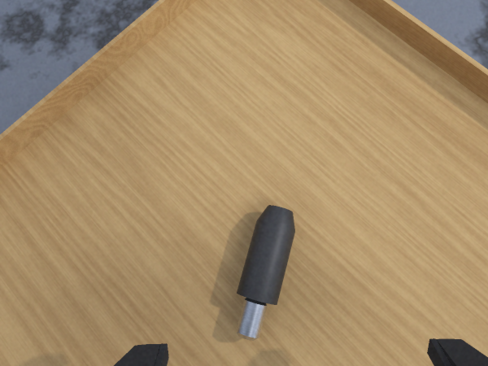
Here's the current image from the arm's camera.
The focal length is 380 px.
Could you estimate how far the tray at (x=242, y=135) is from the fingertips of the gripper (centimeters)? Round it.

approx 9 centimeters

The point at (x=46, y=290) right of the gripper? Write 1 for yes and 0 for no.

0

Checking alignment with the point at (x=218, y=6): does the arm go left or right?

Left, judging by the image.

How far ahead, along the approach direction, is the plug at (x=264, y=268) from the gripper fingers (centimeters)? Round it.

4 centimeters or so.

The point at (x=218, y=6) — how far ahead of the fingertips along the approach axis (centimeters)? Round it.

About 12 centimeters, forward only.

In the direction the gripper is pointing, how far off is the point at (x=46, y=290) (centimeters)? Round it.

Close to 5 centimeters.

